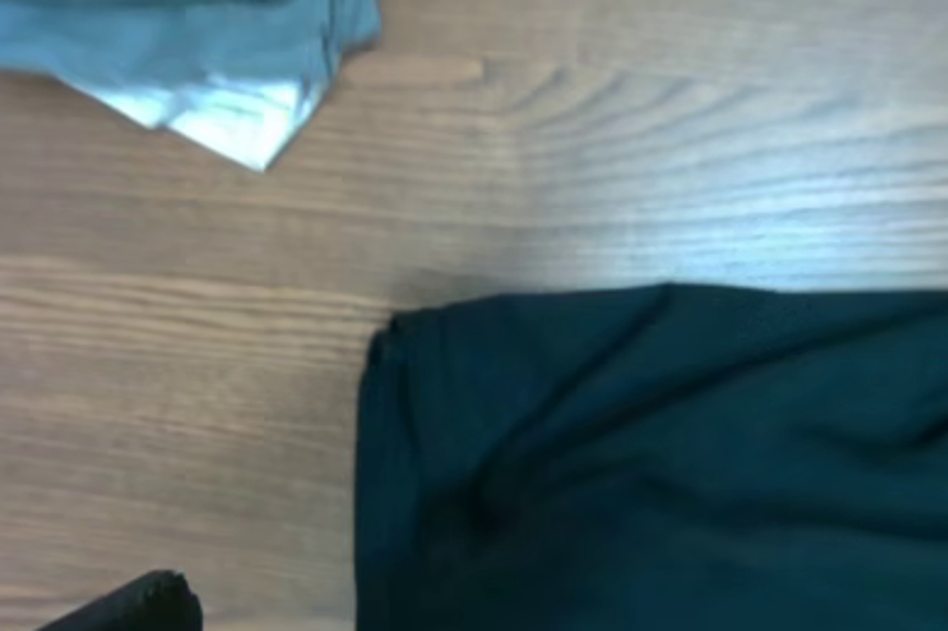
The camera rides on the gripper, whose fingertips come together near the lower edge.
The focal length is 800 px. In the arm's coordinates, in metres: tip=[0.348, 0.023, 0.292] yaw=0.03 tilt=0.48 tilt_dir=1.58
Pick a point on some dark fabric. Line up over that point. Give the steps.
Dark fabric: pixel (700, 473)
Where the gripper would land: (572, 423)
Error right in the image ≈ 0.063 m
Error up in the image ≈ -0.024 m
Image right, in the arm's axes = (cos(yaw), sin(yaw)) = (cos(0.03), sin(0.03)) = (1.000, 0.030)
Image up, in the arm's axes = (-sin(yaw), cos(yaw)) = (-0.030, 1.000)
Move = error right * image right + error up * image up = 0.063 * (1.000, 0.030) + (-0.024) * (-0.030, 1.000) = (0.064, -0.022) m
New position = tip + move = (0.348, 0.023) + (0.064, -0.022) = (0.412, 0.001) m
Length of the move = sqrt(0.064^2 + (-0.022)^2) = 0.068 m
Lined up before the move (within 0.02 m)? 0.068 >= 0.02, so no
